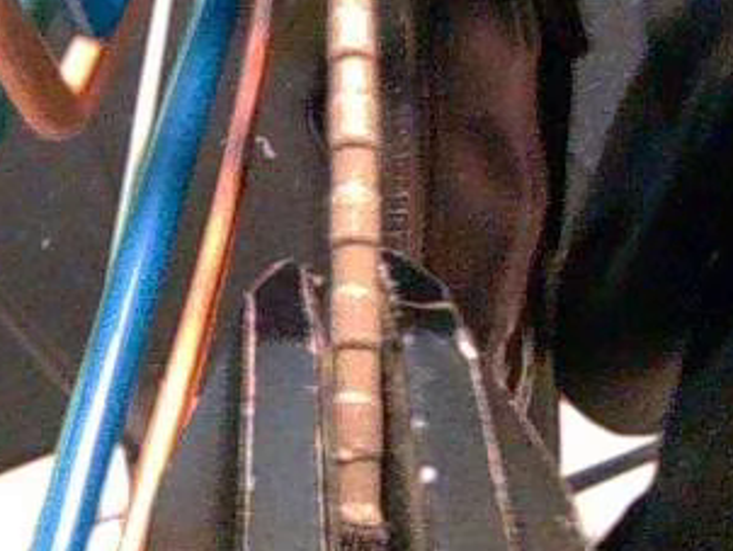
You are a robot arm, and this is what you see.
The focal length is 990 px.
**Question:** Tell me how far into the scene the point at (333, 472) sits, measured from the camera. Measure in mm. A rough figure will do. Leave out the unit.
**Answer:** 76

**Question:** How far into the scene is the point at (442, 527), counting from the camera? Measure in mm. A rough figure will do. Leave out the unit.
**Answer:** 70

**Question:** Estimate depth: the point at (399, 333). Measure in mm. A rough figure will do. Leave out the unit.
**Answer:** 85

